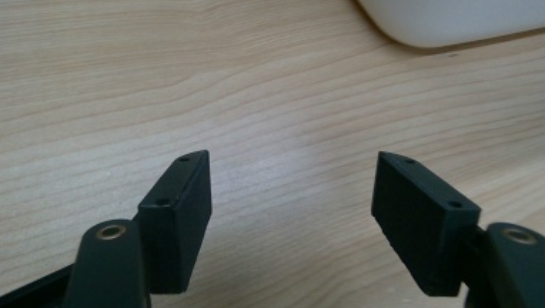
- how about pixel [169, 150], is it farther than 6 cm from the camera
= Yes
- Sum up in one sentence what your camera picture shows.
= The picture shows my open black gripper over a pale wood-grain surface, with part of a white object at the upper edge.
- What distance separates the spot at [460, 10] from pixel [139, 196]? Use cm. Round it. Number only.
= 19
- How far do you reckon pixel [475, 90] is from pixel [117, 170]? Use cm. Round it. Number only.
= 20
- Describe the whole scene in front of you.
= I'm looking at a light wooden surface with a visible grain. The two black fingers of my gripper are at the lower left and lower right, spread apart with nothing between them. Part of a smooth white object shows at the top right.
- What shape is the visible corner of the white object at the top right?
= The visible corner is rounded.
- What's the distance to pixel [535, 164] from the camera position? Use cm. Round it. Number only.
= 16
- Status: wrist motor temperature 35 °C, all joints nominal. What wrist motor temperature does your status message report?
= The wrist motor temperature is reported as 35 °C.
